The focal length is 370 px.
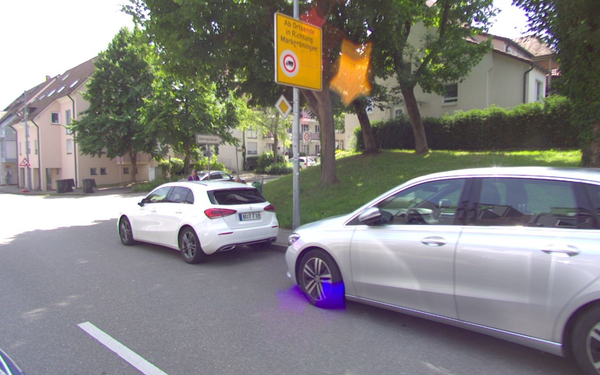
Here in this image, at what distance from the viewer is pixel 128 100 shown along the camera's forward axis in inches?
1266

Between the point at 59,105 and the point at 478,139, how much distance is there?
38145mm

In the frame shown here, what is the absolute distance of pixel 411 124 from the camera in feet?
67.4

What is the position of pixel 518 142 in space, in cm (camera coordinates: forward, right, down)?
(1633, 957, -193)

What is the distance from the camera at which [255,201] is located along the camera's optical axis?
6.80 metres

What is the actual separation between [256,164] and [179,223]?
36.3 m

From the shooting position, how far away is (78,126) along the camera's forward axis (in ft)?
100

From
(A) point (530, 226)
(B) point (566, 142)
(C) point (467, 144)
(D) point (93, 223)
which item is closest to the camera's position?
(A) point (530, 226)

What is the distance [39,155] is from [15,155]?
55.8 ft

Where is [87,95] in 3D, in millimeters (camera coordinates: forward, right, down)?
(31515, -18207, -7616)

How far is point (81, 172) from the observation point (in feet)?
113

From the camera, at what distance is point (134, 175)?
3487cm

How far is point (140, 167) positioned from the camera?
38.6 meters

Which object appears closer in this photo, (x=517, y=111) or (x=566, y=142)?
(x=566, y=142)

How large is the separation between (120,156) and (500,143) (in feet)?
91.7

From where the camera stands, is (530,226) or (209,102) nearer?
(530,226)

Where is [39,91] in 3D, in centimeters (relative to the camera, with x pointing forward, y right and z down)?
(5313, -3770, -1348)

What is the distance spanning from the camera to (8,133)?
156 ft

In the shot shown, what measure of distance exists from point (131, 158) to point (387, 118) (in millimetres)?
23608

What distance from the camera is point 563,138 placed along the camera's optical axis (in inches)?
591

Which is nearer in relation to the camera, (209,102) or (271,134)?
(209,102)

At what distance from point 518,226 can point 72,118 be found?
129 feet

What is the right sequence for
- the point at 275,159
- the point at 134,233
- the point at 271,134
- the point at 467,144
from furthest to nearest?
the point at 271,134
the point at 275,159
the point at 467,144
the point at 134,233
